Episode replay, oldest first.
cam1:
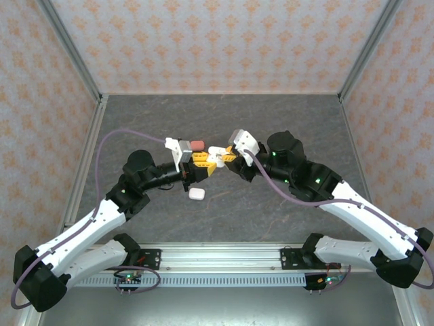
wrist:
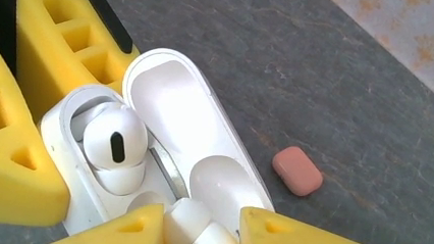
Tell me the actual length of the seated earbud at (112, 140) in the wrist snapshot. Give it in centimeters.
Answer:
2.2
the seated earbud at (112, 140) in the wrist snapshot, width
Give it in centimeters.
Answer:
1.5
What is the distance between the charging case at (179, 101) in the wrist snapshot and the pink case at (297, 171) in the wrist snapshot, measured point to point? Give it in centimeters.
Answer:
40.0
